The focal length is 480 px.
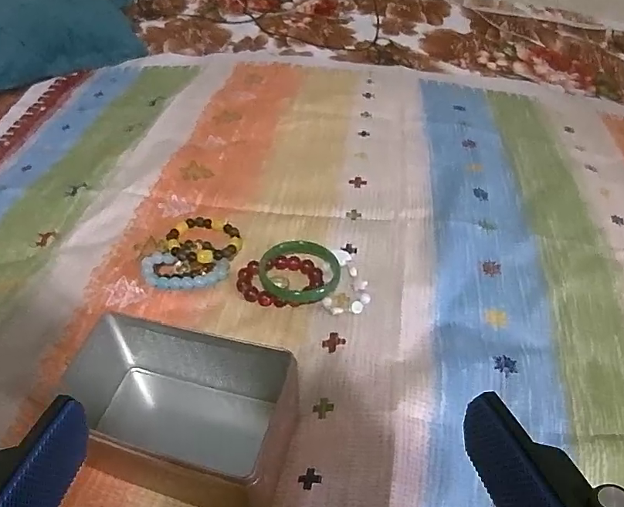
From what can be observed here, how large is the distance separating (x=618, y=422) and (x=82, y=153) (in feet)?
2.27

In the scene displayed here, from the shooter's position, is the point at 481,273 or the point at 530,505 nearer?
the point at 530,505

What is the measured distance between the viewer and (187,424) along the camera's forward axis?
313mm

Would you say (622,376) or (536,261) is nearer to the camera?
(622,376)

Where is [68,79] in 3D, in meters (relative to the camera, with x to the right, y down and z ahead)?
(-0.463, -0.341, 0.786)

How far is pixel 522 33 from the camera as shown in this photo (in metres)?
0.87

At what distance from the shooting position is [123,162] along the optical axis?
0.57 metres

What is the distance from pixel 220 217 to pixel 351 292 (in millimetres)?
169

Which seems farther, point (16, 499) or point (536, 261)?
point (536, 261)

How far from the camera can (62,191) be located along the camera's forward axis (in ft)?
1.72

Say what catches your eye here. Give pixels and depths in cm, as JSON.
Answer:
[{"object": "floral blanket", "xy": [517, 32], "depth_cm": 87.3}]

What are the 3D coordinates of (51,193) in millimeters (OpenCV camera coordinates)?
(-321, -78, 523)

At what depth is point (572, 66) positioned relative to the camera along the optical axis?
81.5 cm

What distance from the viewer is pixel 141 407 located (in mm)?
319

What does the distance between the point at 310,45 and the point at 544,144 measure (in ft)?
1.57

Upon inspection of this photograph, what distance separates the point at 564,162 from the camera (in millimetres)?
584

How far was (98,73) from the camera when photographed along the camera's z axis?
800mm

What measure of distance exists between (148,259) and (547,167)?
0.50 meters
